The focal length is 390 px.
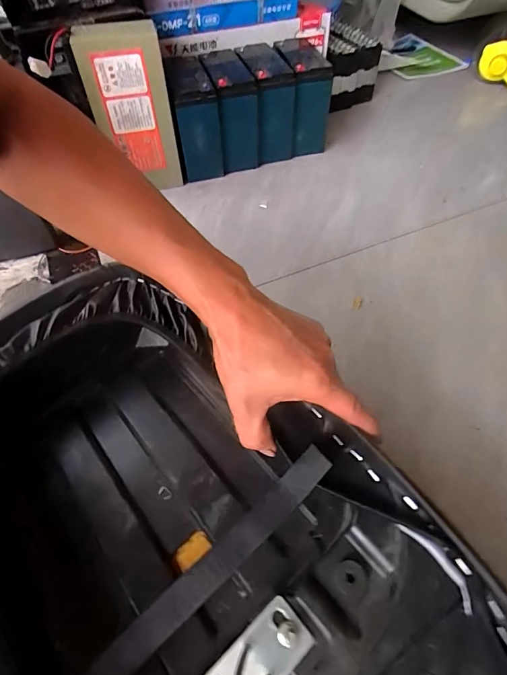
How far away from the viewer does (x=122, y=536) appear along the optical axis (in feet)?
1.04

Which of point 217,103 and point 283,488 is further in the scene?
point 217,103

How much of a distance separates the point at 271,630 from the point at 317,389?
0.15m

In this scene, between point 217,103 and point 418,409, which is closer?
point 418,409

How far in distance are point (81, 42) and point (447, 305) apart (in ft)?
2.21

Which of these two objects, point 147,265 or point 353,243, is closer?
point 147,265

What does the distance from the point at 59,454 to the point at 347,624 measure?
10.47 inches

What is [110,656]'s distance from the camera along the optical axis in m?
0.25

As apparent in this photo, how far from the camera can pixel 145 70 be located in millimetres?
591

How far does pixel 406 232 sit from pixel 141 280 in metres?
0.49

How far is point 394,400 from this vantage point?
20.22 inches

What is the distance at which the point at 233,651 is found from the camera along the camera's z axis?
248mm

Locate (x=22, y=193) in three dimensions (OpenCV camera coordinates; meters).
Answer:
(-0.171, -0.107, 0.285)

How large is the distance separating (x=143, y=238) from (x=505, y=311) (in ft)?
1.77

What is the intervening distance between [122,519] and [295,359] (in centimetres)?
19.5

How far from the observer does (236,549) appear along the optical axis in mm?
270

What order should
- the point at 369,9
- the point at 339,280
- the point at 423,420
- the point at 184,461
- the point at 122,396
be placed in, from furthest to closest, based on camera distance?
the point at 369,9 → the point at 339,280 → the point at 423,420 → the point at 122,396 → the point at 184,461

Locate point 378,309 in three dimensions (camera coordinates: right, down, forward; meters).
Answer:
(0.185, -0.043, 0.580)

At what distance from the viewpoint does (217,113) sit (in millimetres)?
694

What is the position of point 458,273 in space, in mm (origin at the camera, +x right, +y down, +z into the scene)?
(319, -100, 602)

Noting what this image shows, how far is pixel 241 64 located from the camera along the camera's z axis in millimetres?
702

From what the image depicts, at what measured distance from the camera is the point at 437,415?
492 mm

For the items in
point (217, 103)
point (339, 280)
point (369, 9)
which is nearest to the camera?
point (339, 280)
